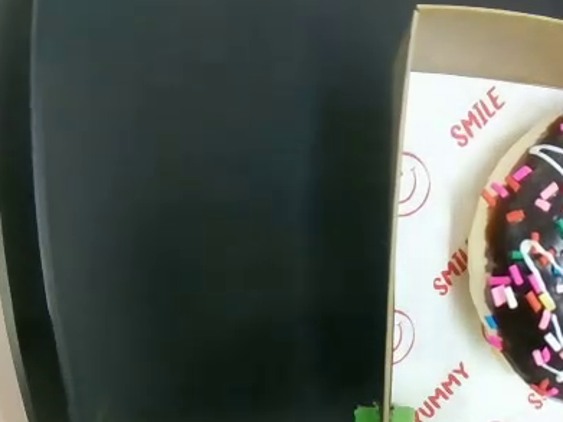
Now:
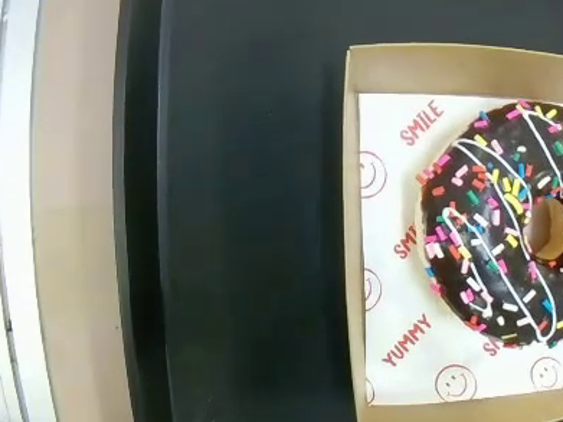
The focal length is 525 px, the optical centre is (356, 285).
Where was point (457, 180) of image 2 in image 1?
moved
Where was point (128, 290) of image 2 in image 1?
[7, 279]
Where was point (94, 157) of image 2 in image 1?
out of view
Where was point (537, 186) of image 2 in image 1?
moved
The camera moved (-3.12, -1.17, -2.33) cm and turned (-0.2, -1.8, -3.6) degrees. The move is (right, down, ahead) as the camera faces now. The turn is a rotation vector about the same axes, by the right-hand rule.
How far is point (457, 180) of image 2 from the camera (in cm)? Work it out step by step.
In image 1: it moved, so can't triangulate
Estimated depth ≈ 17.5 cm
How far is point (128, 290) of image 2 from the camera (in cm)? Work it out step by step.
In image 1: (7, 279)
Lens distortion: too large to triangulate
Estimated depth ≈ 18.0 cm
